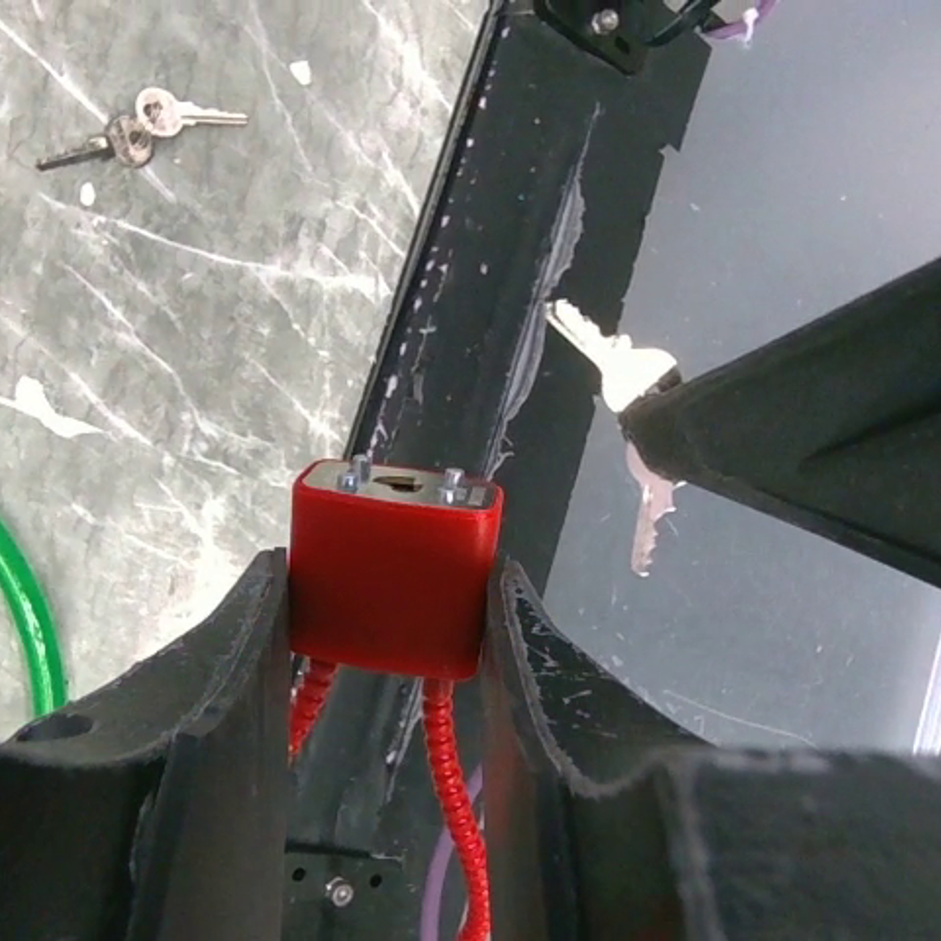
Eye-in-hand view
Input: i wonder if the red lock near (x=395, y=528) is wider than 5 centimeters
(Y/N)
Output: N.
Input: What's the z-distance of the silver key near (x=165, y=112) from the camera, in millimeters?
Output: About 330 millimeters.
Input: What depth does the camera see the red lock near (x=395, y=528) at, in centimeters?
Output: Somewhere near 13.0 centimeters.
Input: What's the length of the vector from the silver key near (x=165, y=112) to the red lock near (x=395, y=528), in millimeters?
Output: Just about 269 millimeters.
